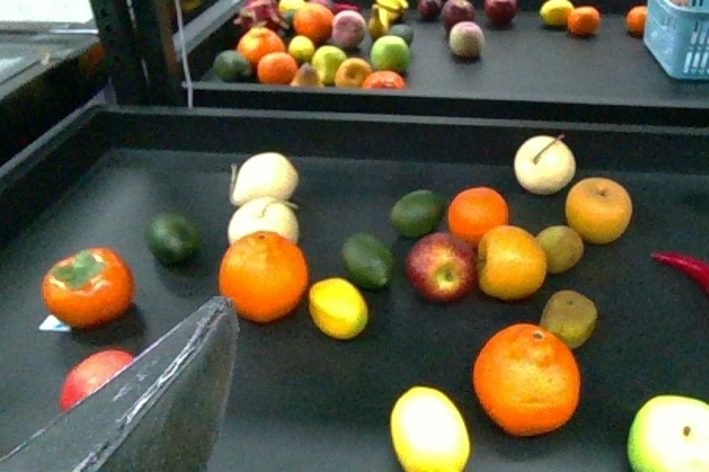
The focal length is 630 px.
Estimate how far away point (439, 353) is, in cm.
66.5
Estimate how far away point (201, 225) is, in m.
0.86
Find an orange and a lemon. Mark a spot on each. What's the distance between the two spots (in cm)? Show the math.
Orange: at (526, 375), depth ≈ 55.8 cm
Lemon: at (429, 433), depth ≈ 53.0 cm
Difference in the image plane ≈ 9.6 cm
Depth difference = 55.8 - 53.0 = 2.8 cm
Total distance = √(difference in the image plane² + depth difference²) = √(9.6² + 2.8²) = 10.0 cm
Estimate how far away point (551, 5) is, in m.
1.71
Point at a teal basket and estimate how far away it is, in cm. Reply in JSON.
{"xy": [701, 41], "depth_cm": 138.9}
